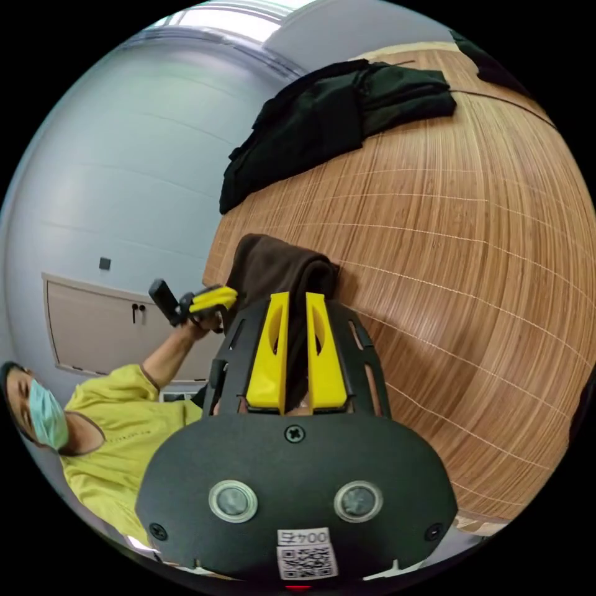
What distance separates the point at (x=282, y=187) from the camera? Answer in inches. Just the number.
19.3

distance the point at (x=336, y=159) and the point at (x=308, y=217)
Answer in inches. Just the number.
6.7

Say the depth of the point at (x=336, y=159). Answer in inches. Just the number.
12.8

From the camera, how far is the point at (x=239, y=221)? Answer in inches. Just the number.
28.2

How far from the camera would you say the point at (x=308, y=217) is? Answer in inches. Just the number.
14.4

